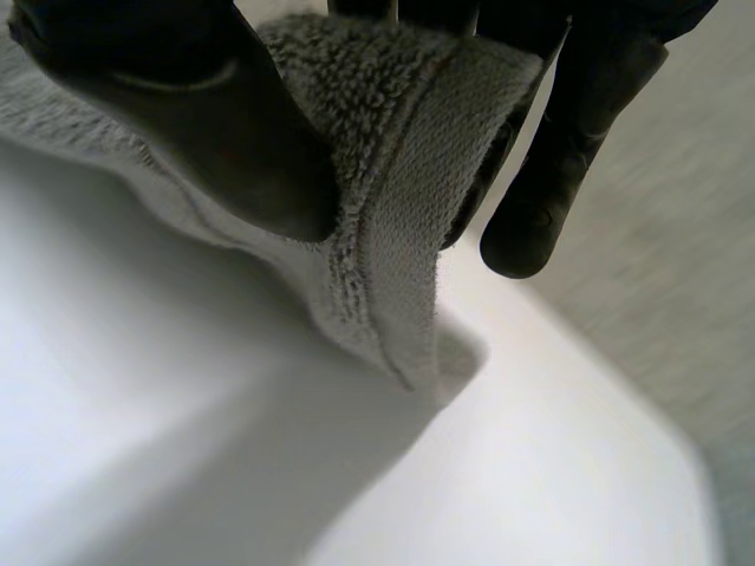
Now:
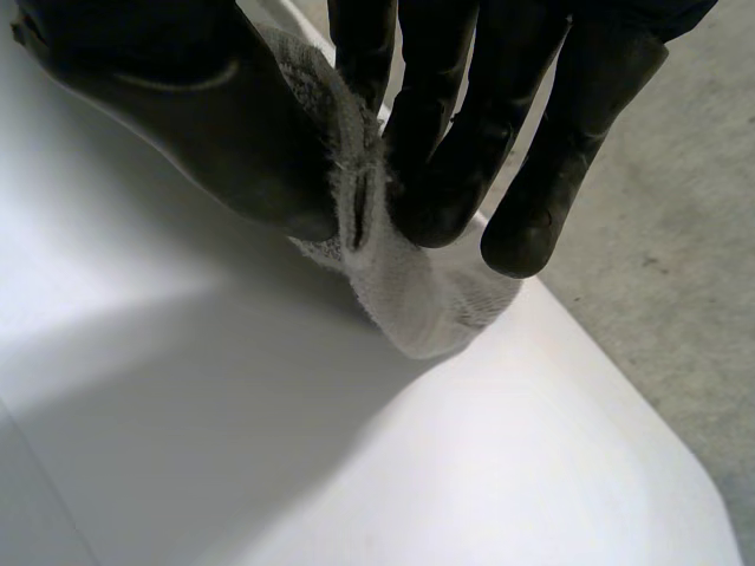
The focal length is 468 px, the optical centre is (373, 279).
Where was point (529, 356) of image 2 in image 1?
[517, 373]
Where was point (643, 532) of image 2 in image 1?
[616, 508]
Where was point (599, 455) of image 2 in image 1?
[579, 450]
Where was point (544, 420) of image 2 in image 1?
[527, 429]
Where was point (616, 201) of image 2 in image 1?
[587, 220]
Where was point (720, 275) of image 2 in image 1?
[684, 277]
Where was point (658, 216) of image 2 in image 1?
[625, 231]
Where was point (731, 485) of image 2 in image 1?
[719, 454]
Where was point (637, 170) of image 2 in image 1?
[602, 193]
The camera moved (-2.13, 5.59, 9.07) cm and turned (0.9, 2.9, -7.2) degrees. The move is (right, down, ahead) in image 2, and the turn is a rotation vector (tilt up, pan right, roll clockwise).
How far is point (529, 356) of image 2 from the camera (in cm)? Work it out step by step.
Same point in image 1: (517, 373)
Lens distortion: small
Without the rotation = (517, 373) rotated by (-0.9, -2.9, 7.2) degrees = (479, 395)
Shift in x = 479 - 529 = -50 px
Pixels from centre = 479 - 373 = 106 px
Depth = (focal length * move right - pixels from centre * move ahead) / shift = (468 * (-2.13) - 106 * 9.07) / (-50) = (-996.84 - 961.42) / (-50) = -1958.26 / (-50) = 39.2 cm
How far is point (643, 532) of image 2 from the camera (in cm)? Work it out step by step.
Same point in image 1: (616, 508)
Lens distortion: small
Without the rotation = (616, 508) rotated by (-0.9, -2.9, 7.2) degrees = (558, 539)
Shift in x = 558 - 643 = -85 px
Pixels from centre = 558 - 373 = 185 px
Depth = (focal length * move right - pixels from centre * move ahead) / shift = (468 * (-2.13) - 185 * 9.07) / (-85) = (-996.84 - 1677.95) / (-85) = -2674.79 / (-85) = 31.5 cm
